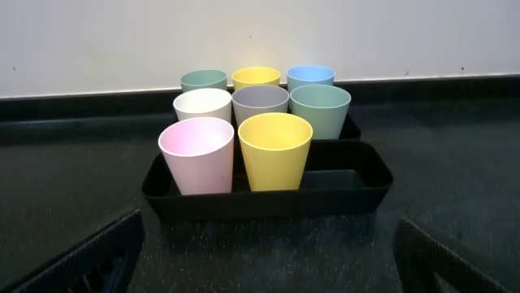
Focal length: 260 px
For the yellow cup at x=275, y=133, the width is 63 millimeters.
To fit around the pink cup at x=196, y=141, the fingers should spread 65 millimeters.
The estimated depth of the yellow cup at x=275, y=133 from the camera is 301 millimeters.
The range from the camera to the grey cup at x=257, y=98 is 369 millimeters.
